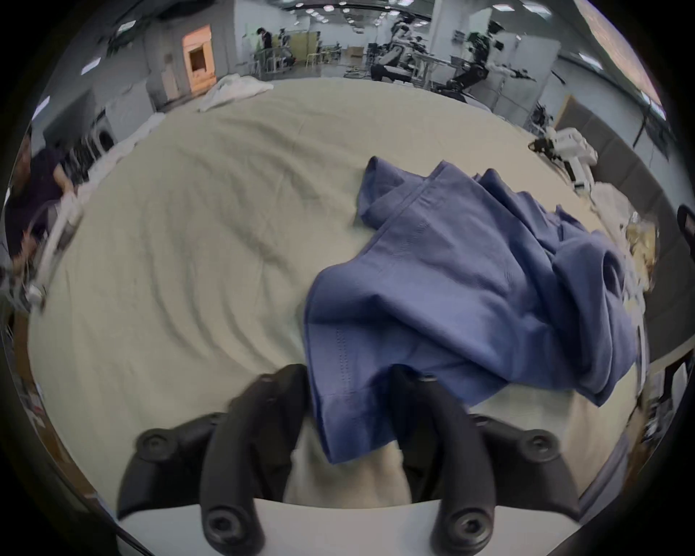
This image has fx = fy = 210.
Input: Is the spot at (227, 131) in excess of 120 millimeters from the lens?
Output: Yes.
Input: What is the Euclidean distance between the spot at (516, 262) and the spot at (245, 143) (mm)?
Output: 356 millimeters.
Input: How long would a straight line from the spot at (368, 121) to the spot at (327, 174) be (mm)?
Output: 174 millimeters.
Input: From where this photo was taken, how far away is the spot at (368, 121) (mm)?
Output: 259 millimeters.
Input: Say the depth of the spot at (517, 330). [mm]
Output: 141 millimeters.
